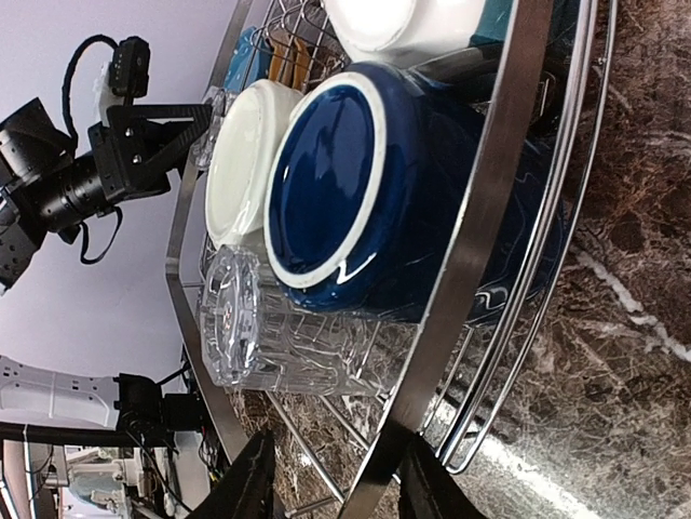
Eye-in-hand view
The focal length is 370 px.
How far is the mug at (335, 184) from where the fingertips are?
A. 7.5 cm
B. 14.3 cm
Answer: A
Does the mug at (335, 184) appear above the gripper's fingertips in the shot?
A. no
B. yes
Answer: B
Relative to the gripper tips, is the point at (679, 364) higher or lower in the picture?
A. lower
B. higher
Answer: B
